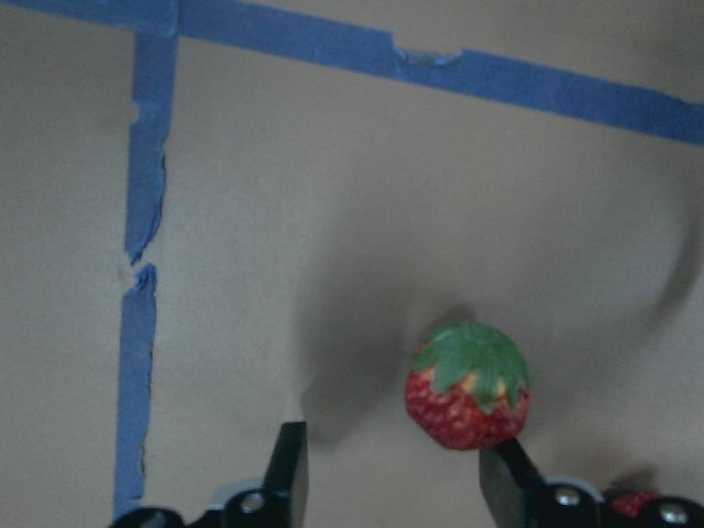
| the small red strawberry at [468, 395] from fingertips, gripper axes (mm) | right by 16; up by 30; back by 34 |
